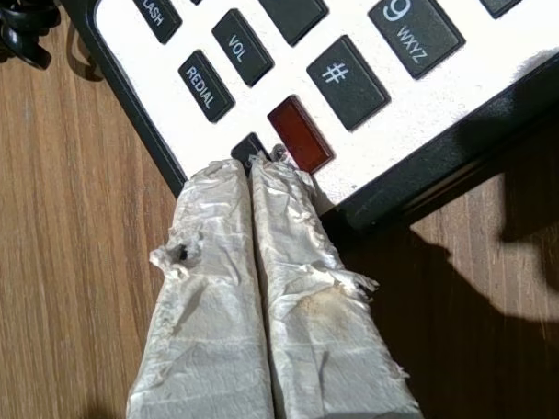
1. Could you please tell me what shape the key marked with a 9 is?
Rectangular
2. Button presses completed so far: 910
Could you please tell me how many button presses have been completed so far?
910 button presses
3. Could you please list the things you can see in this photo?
A telephone with a keypad, a dark coiled cord, a wood-grain surface and two gripper fingers wrapped in worn, pale tape.
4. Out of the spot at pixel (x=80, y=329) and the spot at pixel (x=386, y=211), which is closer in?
The spot at pixel (x=386, y=211).
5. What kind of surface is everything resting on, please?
A brown wood-grain surface
